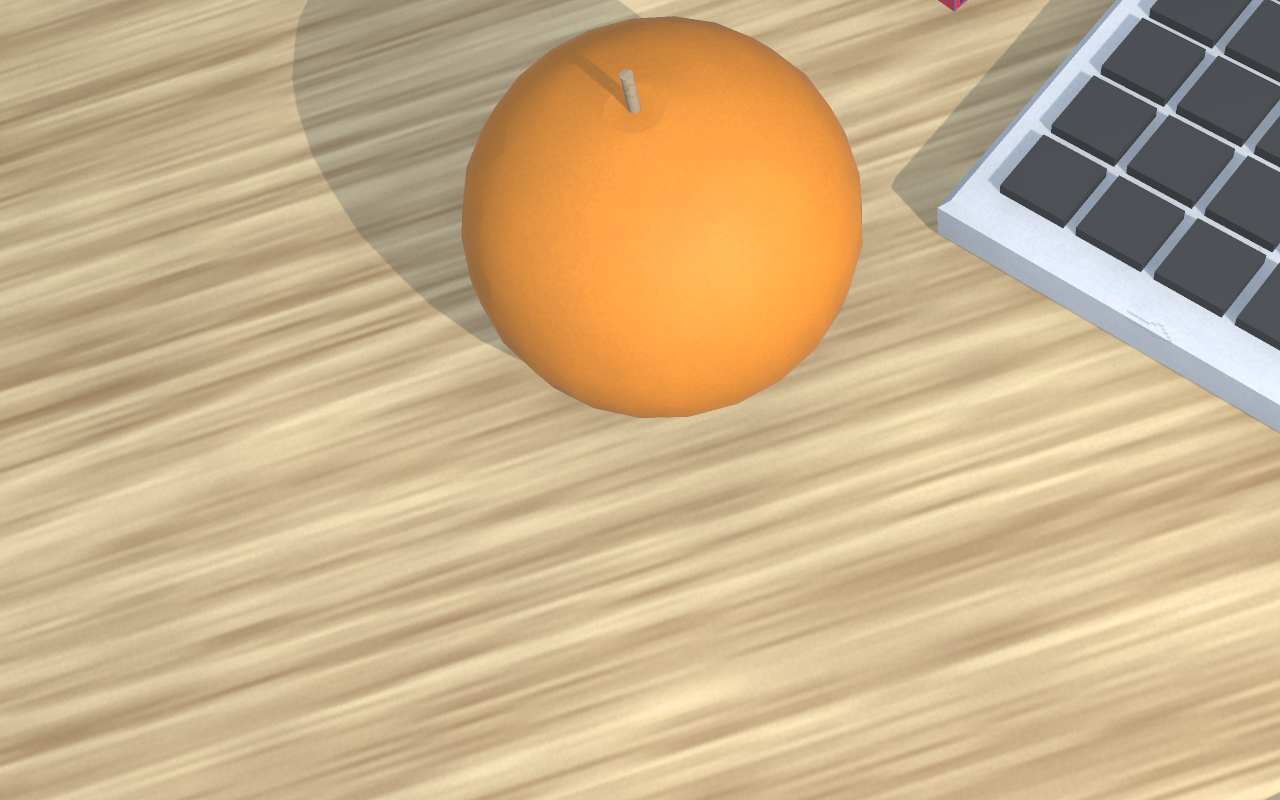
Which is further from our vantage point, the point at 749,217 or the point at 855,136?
the point at 855,136

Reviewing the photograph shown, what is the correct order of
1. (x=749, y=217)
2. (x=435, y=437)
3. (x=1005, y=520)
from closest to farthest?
(x=749, y=217) → (x=1005, y=520) → (x=435, y=437)

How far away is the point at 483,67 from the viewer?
0.46 metres

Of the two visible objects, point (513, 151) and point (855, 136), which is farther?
point (855, 136)

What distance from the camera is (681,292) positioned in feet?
1.15

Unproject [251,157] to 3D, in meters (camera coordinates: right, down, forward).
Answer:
(-0.094, -0.059, 0.458)

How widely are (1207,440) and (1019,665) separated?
0.206 feet

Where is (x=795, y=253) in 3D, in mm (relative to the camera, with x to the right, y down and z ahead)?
(29, -28, 355)

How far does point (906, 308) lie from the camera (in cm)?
41.1

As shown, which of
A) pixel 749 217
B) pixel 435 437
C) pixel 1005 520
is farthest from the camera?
pixel 435 437

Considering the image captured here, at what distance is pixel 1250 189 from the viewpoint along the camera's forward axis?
1.290 feet

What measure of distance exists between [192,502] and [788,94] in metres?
0.16

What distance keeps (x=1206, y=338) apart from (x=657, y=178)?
0.12 meters

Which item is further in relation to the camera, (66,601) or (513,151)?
(66,601)

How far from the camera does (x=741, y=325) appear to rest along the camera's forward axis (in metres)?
0.36

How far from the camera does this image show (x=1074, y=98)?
410 mm

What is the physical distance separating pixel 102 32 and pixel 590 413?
176mm

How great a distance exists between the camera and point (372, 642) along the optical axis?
393 millimetres

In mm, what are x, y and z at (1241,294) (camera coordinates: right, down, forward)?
(123, -22, 385)

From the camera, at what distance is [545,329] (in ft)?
1.19

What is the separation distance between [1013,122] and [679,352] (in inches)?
4.25

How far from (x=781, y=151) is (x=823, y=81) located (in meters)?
0.10

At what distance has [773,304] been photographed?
35.6 cm
